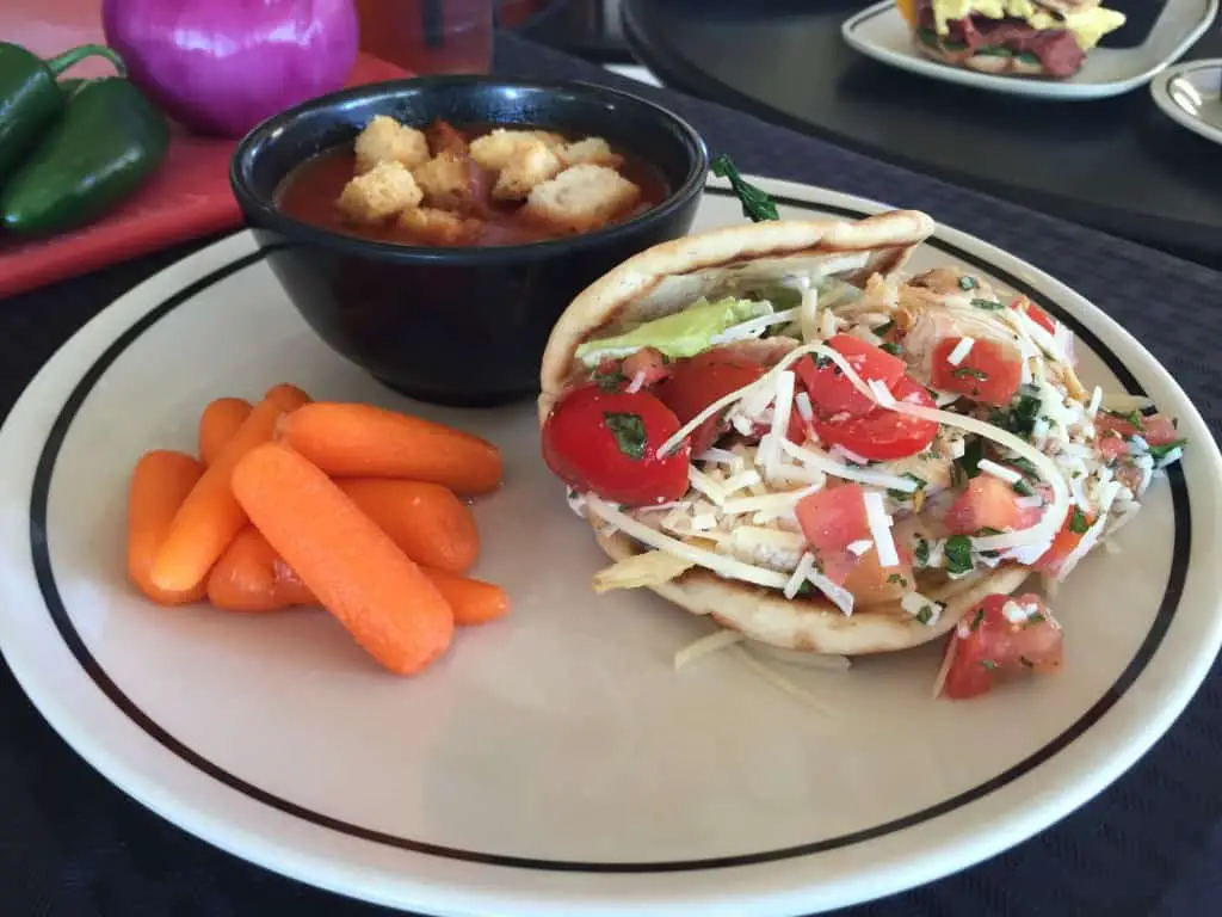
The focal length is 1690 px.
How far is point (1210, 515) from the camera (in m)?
0.373
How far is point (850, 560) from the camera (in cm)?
35.1
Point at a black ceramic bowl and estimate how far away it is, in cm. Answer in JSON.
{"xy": [454, 289], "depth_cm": 38.9}
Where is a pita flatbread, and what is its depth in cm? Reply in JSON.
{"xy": [722, 276], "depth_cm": 38.5}
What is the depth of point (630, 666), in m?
0.358
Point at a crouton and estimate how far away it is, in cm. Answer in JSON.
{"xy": [581, 198], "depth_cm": 41.4}
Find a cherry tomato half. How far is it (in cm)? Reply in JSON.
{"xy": [616, 447], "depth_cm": 36.1}
